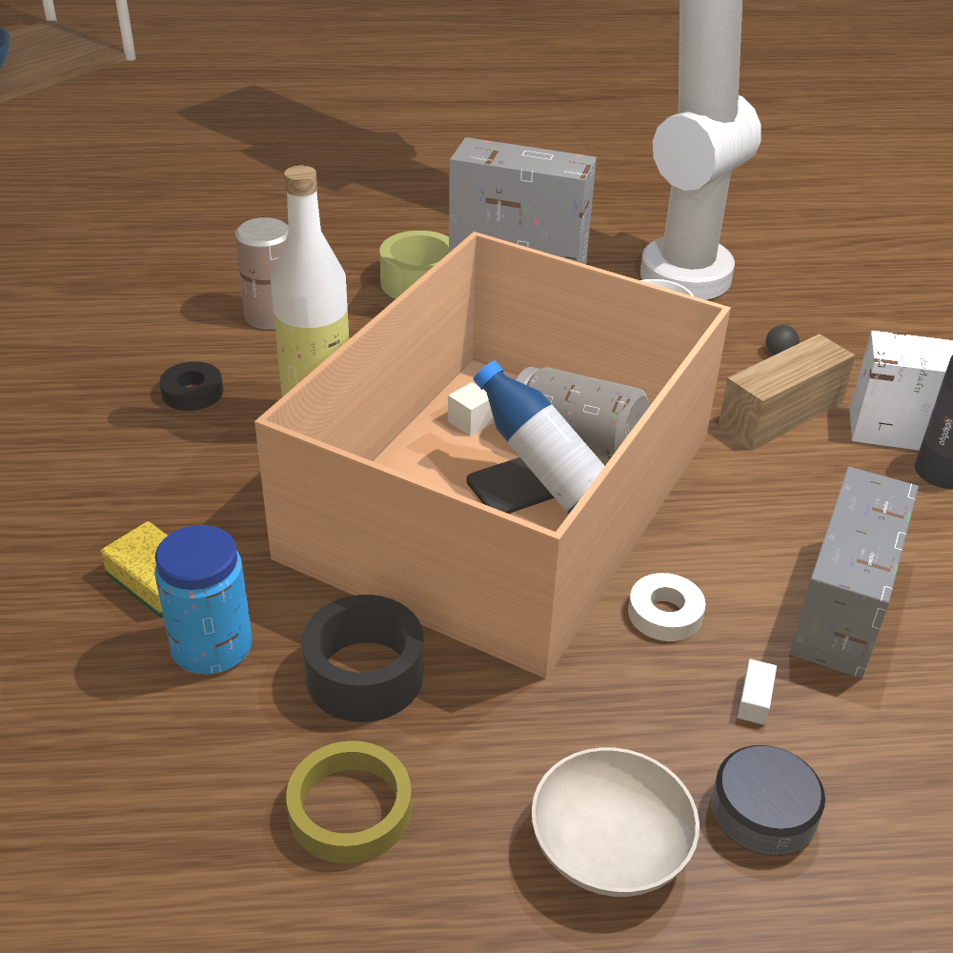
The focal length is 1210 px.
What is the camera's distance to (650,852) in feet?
3.077

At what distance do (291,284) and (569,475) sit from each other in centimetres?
33.3

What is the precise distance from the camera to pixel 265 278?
4.703 ft

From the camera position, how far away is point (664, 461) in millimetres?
1202

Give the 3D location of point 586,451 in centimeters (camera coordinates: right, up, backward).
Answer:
(10.9, 2.5, -119.8)

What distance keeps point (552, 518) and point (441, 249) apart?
19.66 inches

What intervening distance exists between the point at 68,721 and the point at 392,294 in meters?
0.723

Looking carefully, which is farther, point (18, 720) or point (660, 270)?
point (660, 270)

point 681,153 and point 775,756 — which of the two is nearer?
point 775,756

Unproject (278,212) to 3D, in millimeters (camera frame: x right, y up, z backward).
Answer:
(-280, 375, -1713)

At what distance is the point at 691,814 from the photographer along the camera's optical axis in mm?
934

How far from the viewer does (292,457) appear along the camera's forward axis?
107.3 centimetres

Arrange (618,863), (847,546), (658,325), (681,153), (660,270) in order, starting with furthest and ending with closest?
(660,270), (681,153), (658,325), (847,546), (618,863)

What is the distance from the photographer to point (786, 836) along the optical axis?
0.921 m

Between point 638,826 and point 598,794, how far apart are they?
0.041m

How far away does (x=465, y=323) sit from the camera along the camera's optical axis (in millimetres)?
1387

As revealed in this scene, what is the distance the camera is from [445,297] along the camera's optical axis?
131.7 cm

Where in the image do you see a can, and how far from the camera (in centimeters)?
(767, 800), 94.1 centimeters

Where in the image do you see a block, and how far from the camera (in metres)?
(785, 391), 1.302 metres
